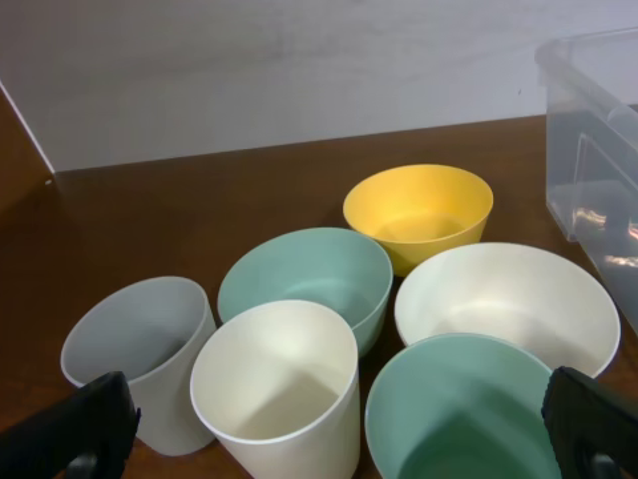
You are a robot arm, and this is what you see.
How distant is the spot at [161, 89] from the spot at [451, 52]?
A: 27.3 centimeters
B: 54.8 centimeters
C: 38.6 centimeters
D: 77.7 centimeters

C: 38.6 centimeters

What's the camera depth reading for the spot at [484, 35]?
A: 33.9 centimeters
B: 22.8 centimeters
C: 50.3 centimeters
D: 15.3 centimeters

C: 50.3 centimeters

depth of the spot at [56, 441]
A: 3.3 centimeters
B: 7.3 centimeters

B: 7.3 centimeters

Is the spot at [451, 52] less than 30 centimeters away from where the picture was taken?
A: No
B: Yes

A: No

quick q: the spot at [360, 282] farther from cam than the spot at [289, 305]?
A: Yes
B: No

A: Yes

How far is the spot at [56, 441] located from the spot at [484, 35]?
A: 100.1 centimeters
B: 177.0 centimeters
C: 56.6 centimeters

C: 56.6 centimeters

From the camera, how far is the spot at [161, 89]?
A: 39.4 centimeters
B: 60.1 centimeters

B: 60.1 centimeters

